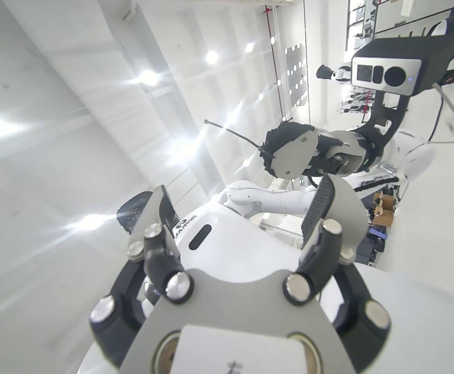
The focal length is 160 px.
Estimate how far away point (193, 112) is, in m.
4.82
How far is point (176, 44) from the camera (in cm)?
414.9
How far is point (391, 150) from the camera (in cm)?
20.7
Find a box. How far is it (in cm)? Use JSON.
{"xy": [383, 212], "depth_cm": 366.9}
